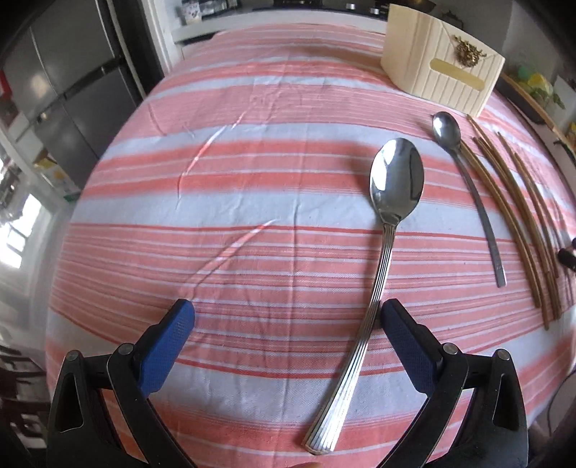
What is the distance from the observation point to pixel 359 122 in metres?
0.174

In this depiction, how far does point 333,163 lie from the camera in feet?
0.494

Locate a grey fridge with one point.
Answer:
(64, 90)

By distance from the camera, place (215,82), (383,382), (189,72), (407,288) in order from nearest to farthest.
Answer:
1. (383,382)
2. (407,288)
3. (215,82)
4. (189,72)

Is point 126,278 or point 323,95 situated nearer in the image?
point 126,278

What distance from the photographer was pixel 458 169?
0.151m

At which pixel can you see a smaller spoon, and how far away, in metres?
(447, 131), 0.157 metres

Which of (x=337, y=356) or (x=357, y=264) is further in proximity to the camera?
(x=357, y=264)

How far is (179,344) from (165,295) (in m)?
0.035

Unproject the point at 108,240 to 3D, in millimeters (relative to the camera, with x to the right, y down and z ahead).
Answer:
(-132, 2, 126)

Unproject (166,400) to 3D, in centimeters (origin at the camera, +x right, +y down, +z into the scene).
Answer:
(-6.4, 8.6, 8.2)

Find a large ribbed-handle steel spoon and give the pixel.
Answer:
[385, 230]

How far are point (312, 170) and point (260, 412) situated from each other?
0.150 metres

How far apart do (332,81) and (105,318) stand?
1.025ft

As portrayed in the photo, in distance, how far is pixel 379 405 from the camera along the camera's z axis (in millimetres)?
81

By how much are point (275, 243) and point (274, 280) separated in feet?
0.069

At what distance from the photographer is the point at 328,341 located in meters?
0.099

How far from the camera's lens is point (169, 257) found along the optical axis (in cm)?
12.1

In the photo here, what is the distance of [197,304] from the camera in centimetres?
10.8

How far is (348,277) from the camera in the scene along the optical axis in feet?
0.374
